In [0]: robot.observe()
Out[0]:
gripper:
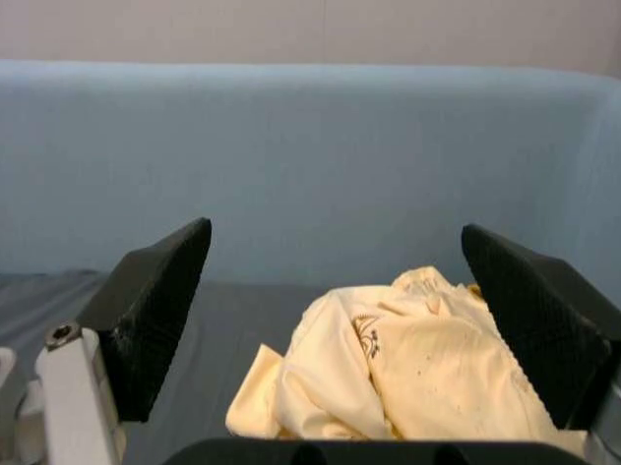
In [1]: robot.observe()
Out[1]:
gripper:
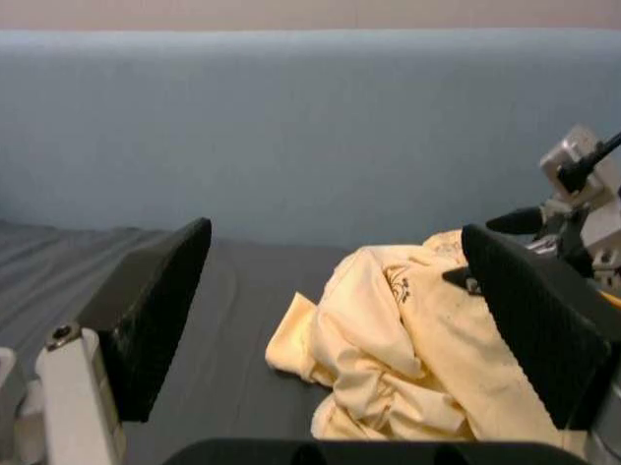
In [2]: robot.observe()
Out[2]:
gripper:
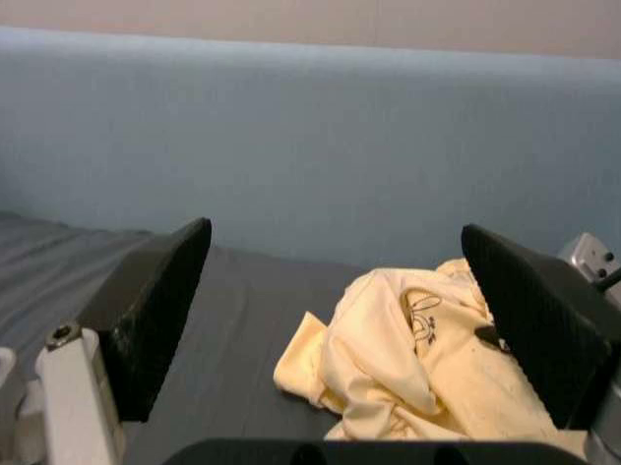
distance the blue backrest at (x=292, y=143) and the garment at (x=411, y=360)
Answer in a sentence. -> The segment joining the blue backrest at (x=292, y=143) and the garment at (x=411, y=360) has a length of 16.8 inches.
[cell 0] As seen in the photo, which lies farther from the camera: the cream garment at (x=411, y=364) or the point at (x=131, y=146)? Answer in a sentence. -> Measured from the camera, the farther of the cream garment at (x=411, y=364) and the point at (x=131, y=146) is the point at (x=131, y=146).
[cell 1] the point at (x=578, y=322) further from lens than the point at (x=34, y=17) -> No
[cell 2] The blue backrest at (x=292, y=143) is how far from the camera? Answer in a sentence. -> Relative to the camera, the blue backrest at (x=292, y=143) sits at a depth of 26.5 inches.
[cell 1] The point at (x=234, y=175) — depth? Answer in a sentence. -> The z-distance from the camera to the point at (x=234, y=175) is 27.8 inches.
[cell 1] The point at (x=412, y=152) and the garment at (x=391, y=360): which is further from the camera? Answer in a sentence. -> Of the two, the point at (x=412, y=152) and the garment at (x=391, y=360), the farther is the point at (x=412, y=152).
